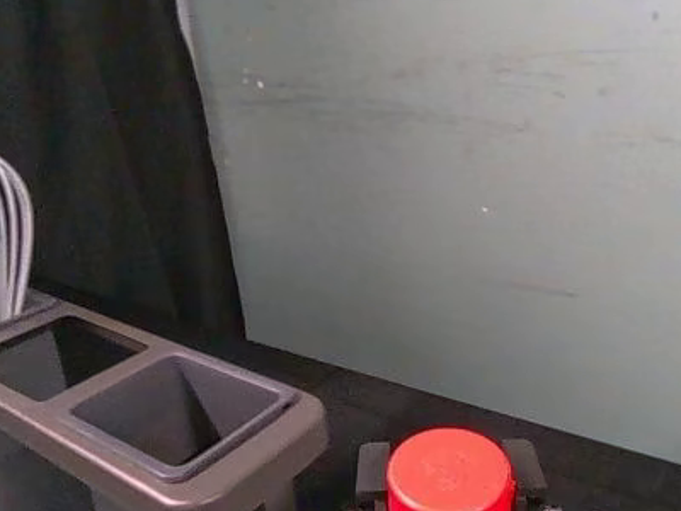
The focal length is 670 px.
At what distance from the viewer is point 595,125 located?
0.650 metres

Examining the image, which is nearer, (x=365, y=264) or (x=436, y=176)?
(x=436, y=176)

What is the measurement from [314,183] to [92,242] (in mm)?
327

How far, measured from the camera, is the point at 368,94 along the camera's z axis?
797mm

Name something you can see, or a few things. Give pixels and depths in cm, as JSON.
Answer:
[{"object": "red cap", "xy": [448, 505], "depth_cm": 13.1}]

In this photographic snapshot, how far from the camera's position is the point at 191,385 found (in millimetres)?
260

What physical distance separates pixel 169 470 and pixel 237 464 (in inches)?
0.73

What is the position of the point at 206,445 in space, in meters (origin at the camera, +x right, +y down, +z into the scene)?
(-0.051, 0.072, 0.266)

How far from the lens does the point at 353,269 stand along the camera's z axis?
0.914m

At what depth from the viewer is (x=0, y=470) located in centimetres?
31.8

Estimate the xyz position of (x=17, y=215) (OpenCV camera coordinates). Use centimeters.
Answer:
(-14.6, -1.9, 31.7)

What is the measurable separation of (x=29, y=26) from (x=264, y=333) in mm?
532

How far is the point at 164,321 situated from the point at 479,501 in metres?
0.603

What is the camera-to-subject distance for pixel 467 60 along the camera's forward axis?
70.6 centimetres

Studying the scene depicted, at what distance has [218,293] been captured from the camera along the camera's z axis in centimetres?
102.9

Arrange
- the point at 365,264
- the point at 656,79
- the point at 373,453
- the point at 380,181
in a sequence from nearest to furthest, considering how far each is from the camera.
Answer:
the point at 373,453 < the point at 656,79 < the point at 380,181 < the point at 365,264

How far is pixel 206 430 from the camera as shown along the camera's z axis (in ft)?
0.861
